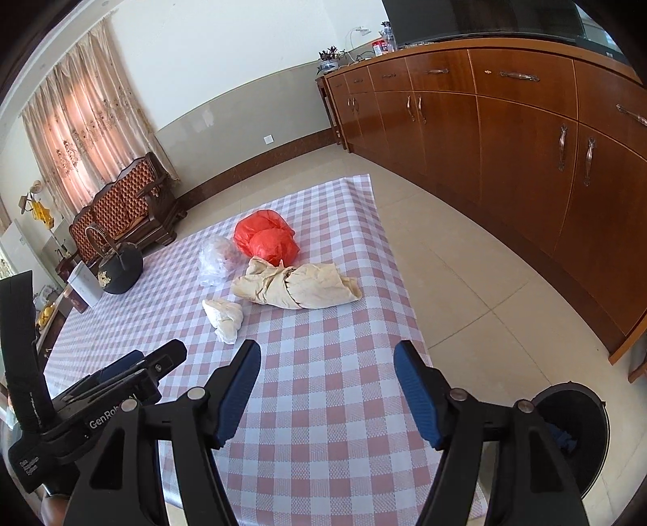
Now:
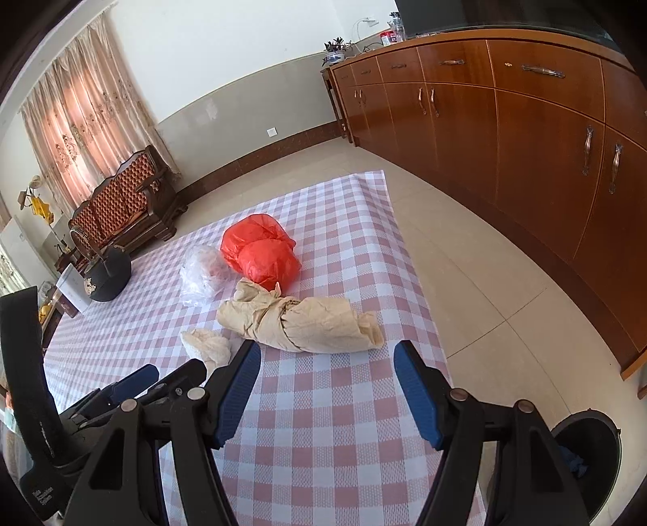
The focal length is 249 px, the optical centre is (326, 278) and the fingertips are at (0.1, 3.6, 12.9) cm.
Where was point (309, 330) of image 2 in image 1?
[306, 284]
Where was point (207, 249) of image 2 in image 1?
[220, 239]
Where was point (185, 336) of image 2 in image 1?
[207, 300]
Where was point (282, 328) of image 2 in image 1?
[286, 288]
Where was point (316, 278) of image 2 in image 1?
[311, 258]
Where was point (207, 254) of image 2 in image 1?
[221, 242]
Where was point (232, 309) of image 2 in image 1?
[245, 280]
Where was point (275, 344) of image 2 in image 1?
[280, 303]
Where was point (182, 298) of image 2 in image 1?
[200, 279]
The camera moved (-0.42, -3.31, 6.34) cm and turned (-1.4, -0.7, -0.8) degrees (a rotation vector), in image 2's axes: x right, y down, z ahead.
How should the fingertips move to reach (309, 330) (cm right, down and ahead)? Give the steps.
Match in image 1: (306, 284)
Lens distortion: small
With the camera's turn undone = (306, 284) rotated by (1.4, 0.7, 0.8) degrees = (309, 278)
Shift in y = 278 - 330 = -52 px
Pixels from centre = 278 - 278 = 0 px
Depth = (focal length × move down - pixels from centre × move ahead) / shift = (249 × (-3.31) - 0 × 6.34) / (-52) = (-824.19 - 0) / (-52) = -824.19 / (-52) = 15.8 cm
Right of the camera = (x - centre x) × depth / focal length = (309 - 326) × 15.8 / 249 = -1.1 cm
Down from the camera = (y - centre y) × depth / focal length = (330 - 278) × 15.8 / 249 = 3.3 cm
From the fingertips = (right, down, depth) - fingertips = (-1.1, 3.3, 15.8) - (0.1, 3.6, 12.9) = (-1.2, -0.3, 2.9) cm
Between the fingers? no
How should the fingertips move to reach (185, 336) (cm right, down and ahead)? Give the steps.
Match in image 1: (207, 300)
Lens distortion: too large to triangulate
Depth ≈ 18.8 cm
Right of the camera ≈ -12.3 cm
Down from the camera ≈ 5.0 cm
From the fingertips = (right, down, depth) - fingertips = (-12.3, 5.0, 18.8) - (0.1, 3.6, 12.9) = (-12.4, 1.4, 5.9) cm
Between the fingers? no
